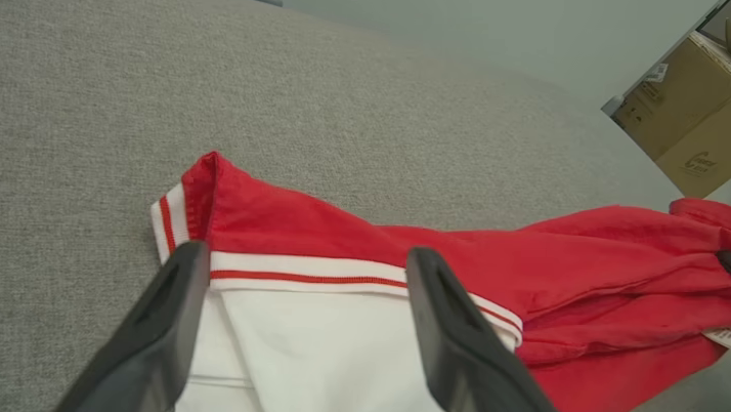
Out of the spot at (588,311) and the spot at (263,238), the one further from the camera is the spot at (588,311).
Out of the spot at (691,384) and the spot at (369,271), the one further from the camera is the spot at (691,384).
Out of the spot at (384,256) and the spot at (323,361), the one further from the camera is the spot at (384,256).
